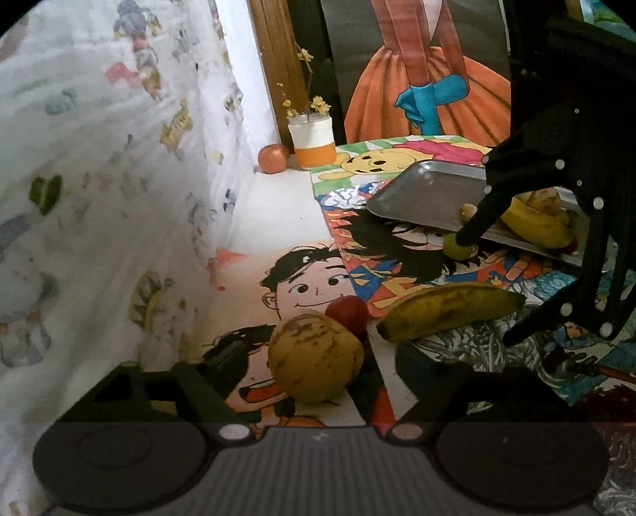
Locate a spotted banana and estimate the distance from the camera (metres). (x=449, y=310), 0.180 meters
Point to a round yellow-brown spotted fruit, then give the depth in metres. (x=315, y=359), 0.143 meters
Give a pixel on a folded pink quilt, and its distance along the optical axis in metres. No folded pink quilt in view, so I can't say.
Locate a metal tray with one point. (x=429, y=195)
Locate a round orange-red fruit with one point. (x=273, y=158)
